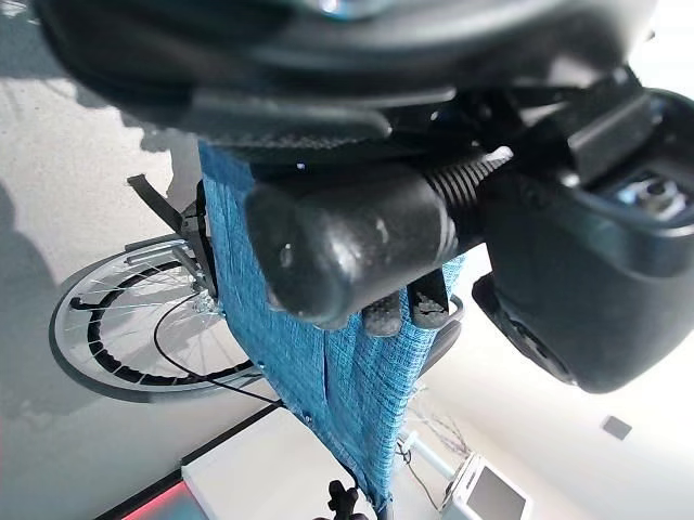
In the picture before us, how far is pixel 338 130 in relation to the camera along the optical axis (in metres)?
0.06

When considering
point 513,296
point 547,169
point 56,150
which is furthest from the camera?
point 56,150

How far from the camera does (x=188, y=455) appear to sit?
3.621 feet

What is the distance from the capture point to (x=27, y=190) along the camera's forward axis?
1.757 feet

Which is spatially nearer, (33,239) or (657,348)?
(657,348)

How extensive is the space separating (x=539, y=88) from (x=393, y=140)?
0.103 feet

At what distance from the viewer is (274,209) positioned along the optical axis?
7.8 cm

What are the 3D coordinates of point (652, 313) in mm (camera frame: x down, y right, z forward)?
(9, 58, 65)

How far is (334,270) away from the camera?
68 mm

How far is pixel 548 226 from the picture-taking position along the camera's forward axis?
0.212 feet

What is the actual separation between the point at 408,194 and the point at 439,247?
16 mm

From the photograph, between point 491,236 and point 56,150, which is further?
point 56,150

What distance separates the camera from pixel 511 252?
7.9cm

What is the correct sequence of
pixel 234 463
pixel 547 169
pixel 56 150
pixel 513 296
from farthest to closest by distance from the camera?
pixel 234 463
pixel 56 150
pixel 513 296
pixel 547 169

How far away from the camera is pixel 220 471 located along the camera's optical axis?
44.20 inches

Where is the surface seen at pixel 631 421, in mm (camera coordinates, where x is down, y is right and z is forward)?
(598, 1046, 1270)

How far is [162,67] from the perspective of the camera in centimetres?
4.6

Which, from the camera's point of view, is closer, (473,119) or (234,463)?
(473,119)

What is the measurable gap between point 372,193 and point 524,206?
1.30 inches

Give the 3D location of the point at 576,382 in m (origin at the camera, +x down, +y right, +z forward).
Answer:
(0.031, 0.057, 0.088)

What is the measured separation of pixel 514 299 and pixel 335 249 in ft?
0.16

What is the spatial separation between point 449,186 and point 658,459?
5.712 ft

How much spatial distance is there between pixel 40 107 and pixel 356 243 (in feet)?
2.33
